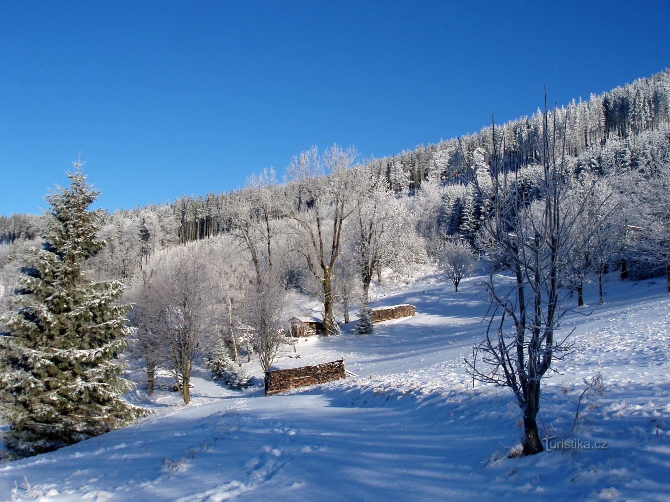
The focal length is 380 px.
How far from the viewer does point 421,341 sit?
23469 millimetres

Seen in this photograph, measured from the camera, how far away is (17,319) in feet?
37.6

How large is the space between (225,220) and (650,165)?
3212 centimetres

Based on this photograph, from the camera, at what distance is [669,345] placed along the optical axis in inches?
313

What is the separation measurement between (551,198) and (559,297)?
3.80 ft

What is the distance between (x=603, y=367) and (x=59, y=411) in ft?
47.1

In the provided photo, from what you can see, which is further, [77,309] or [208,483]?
[77,309]

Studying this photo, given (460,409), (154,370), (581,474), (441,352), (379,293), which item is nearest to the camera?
(581,474)

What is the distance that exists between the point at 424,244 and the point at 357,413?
167 ft

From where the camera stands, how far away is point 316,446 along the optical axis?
6105 mm

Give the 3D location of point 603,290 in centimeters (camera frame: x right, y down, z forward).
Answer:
(2215, 330, 3112)

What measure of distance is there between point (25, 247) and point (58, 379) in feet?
14.6

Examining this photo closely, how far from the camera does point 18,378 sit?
11.1 metres

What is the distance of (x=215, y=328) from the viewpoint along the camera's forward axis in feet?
78.7

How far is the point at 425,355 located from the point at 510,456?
1257 centimetres

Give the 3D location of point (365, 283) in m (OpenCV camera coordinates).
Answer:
(2.41, 2.54, 29.73)

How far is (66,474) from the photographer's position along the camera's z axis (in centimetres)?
653

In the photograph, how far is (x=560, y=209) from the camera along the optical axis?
440cm

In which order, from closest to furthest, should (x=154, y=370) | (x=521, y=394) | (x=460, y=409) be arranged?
(x=521, y=394), (x=460, y=409), (x=154, y=370)

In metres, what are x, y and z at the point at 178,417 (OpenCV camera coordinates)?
(-4.94, 5.26, 11.91)

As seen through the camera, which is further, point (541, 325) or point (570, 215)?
point (570, 215)

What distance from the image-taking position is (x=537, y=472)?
389cm

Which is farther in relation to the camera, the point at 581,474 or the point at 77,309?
the point at 77,309
